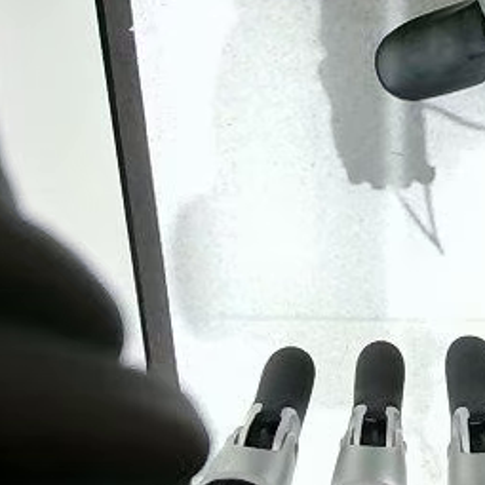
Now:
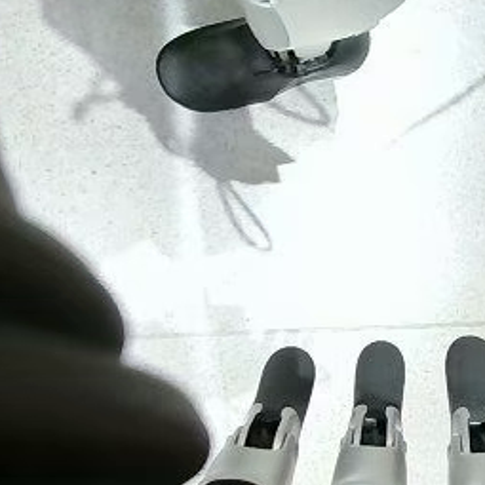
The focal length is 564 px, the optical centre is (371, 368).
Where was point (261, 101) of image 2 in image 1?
[467, 87]
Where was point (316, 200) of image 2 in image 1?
out of view
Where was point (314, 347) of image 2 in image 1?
out of view
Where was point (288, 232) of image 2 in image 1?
out of view
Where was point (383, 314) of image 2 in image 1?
out of view
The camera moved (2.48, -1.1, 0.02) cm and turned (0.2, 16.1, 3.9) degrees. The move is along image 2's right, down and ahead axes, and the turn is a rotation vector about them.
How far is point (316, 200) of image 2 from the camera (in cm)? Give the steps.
Same point in image 1: out of view, so can't triangulate
Depth by eye ≈ 50.3 cm
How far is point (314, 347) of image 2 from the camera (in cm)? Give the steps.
Same point in image 1: out of view, so can't triangulate
Depth by eye ≈ 53.9 cm
